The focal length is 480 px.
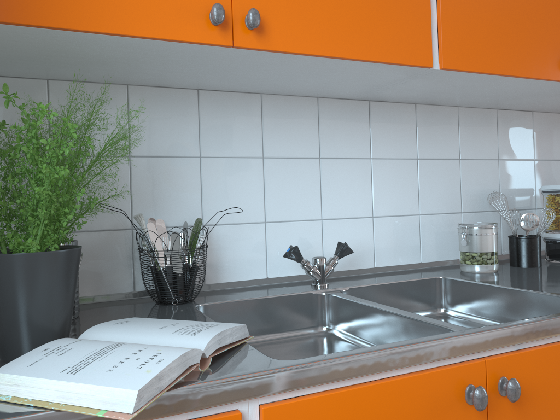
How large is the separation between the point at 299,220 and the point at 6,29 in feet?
2.90

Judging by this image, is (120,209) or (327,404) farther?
(120,209)

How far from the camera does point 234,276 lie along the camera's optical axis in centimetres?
135

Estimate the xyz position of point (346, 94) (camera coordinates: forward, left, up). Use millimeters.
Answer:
(1454, -243, 329)

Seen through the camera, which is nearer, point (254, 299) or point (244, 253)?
point (254, 299)

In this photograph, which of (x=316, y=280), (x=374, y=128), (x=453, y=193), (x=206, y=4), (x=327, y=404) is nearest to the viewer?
(x=327, y=404)

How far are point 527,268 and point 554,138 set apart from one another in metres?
0.66

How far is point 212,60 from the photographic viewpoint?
42.0 inches

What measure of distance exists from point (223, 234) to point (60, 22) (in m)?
0.68

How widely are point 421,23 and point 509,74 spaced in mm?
310

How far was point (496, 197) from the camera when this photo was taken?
1759mm

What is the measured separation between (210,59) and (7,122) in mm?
504

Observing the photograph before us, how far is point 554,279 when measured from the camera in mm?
1299

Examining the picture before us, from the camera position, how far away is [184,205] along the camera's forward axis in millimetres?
1298

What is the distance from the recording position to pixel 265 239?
4.57 ft

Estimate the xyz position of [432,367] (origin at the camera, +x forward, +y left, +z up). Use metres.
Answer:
(0.79, -0.27, -0.26)

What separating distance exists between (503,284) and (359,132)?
605 millimetres

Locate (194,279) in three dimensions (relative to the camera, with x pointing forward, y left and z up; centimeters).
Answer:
(117, 17, -18)

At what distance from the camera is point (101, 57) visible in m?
1.02

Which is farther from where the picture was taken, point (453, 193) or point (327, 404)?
point (453, 193)

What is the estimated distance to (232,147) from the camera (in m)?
1.36

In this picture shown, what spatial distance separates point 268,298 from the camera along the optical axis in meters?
1.21

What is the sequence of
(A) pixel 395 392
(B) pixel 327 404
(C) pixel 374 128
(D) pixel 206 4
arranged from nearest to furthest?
(B) pixel 327 404, (A) pixel 395 392, (D) pixel 206 4, (C) pixel 374 128
